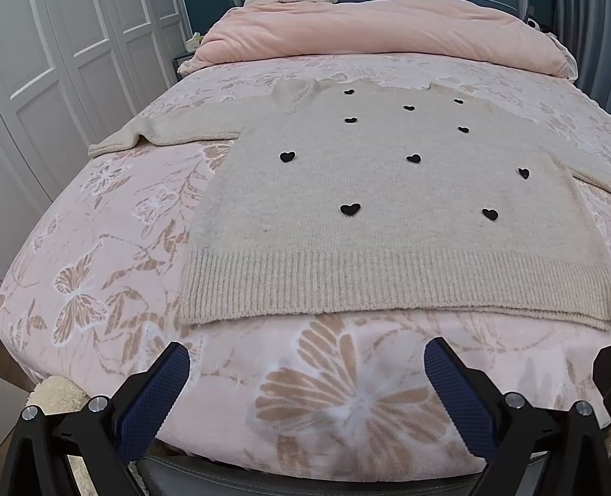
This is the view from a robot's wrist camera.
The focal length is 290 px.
Question: From the camera, how far is the spot at pixel (x=457, y=482) (cm)? Number only.
Answer: 14.5

Question: Which is the more faraway one, the spot at pixel (x=293, y=131) or the spot at pixel (x=86, y=147)?
Answer: spot at pixel (x=86, y=147)

Question: Depth reading at the spot at pixel (x=203, y=23) (cm)? Number only.
Answer: 151.7

Question: Distance of the spot at pixel (x=328, y=398) from the lens (cm)? Number only.
Answer: 18.2

Question: For the log: distance between the spot at pixel (x=457, y=482) and the spot at pixel (x=278, y=440) (cm)? Number only.
Answer: 14.9

Question: how far away is the spot at pixel (x=278, y=440) from the camera in this shot
(Unit: cm) Number only.
Answer: 16.9

